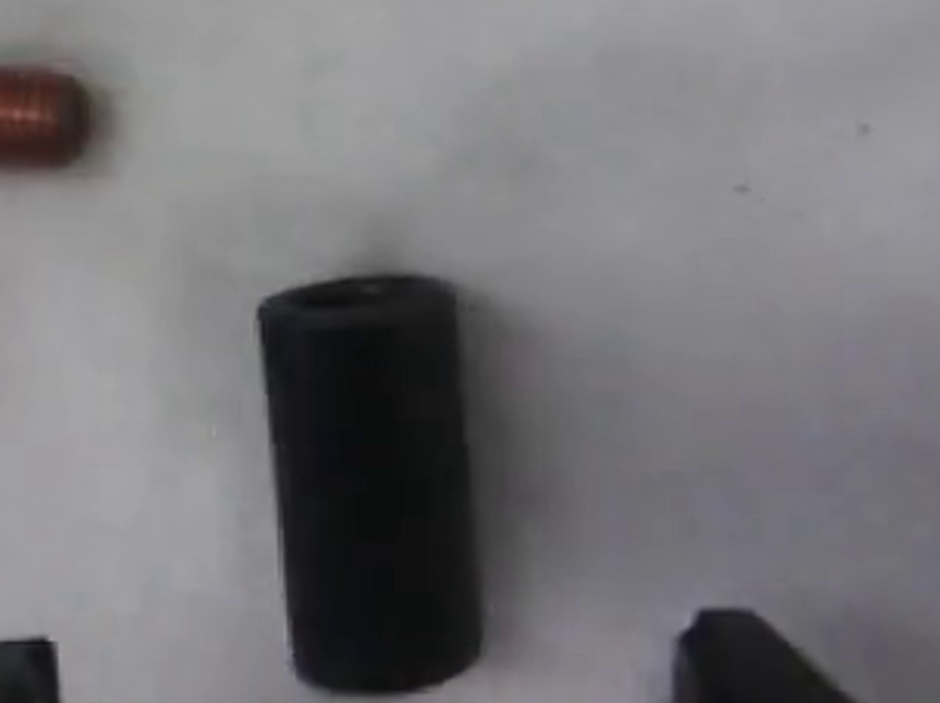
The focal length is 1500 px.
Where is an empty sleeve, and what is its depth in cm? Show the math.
Location: (371, 482)
Endpoints: (356, 279), (396, 696)
Apparent size = √((396 - 356)² + (696 - 279)²) = 419 px
True size ≈ 3.6 cm
Depth = focal length · true size / apparent size = 1500 · 3.6 / 419 = 12.9 cm
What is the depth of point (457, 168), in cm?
13.7
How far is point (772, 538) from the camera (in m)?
0.138
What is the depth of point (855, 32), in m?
0.130
